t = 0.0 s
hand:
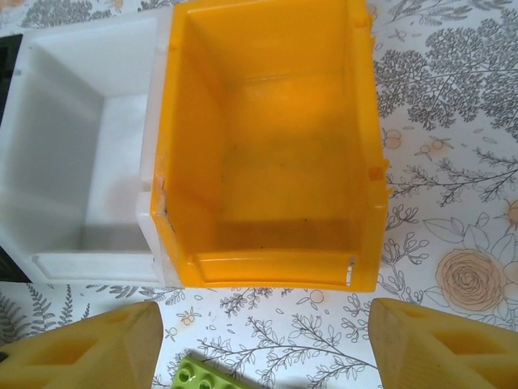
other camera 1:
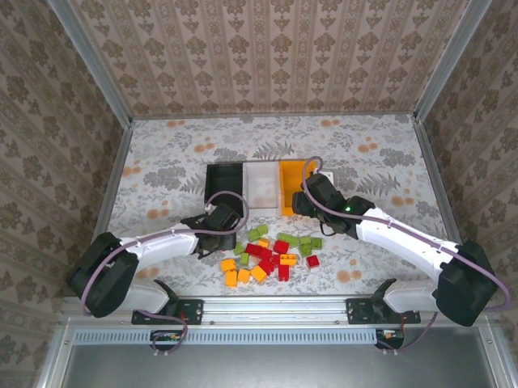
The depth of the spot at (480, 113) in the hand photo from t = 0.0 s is 223 millimeters.
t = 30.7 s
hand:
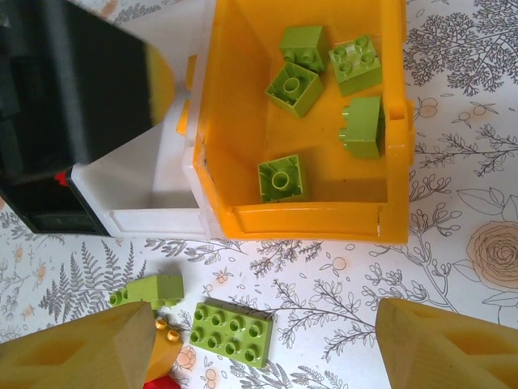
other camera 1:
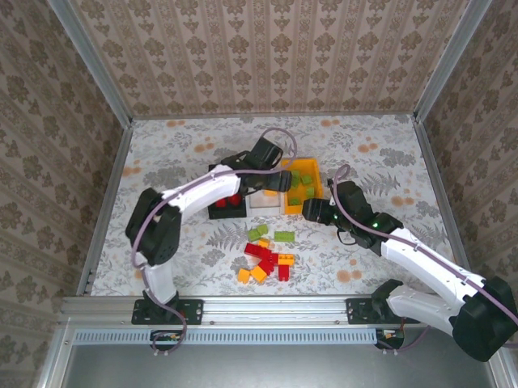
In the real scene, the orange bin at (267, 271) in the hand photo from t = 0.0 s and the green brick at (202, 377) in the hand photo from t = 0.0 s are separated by 90 millimeters, point to point.
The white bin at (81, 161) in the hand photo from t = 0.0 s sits 265 millimeters from the camera.
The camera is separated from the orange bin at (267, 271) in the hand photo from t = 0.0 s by 190 millimeters.
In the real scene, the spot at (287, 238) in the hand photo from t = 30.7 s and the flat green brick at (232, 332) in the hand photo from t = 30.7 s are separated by 84 millimeters, point to point.
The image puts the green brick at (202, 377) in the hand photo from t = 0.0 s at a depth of 210 millimeters.
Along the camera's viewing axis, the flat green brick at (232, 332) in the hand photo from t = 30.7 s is 227 millimeters out.
